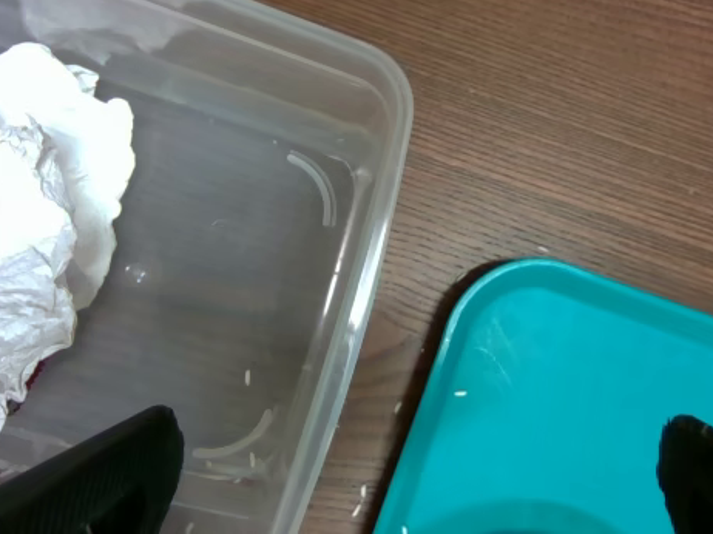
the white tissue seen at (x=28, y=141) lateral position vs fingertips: left: 5.8 inches
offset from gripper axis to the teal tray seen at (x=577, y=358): right: 3.2 inches, then down: 3.5 inches
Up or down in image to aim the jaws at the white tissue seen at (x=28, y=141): up
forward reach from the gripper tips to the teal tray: 5.6 inches
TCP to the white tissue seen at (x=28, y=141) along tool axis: 4.5 inches
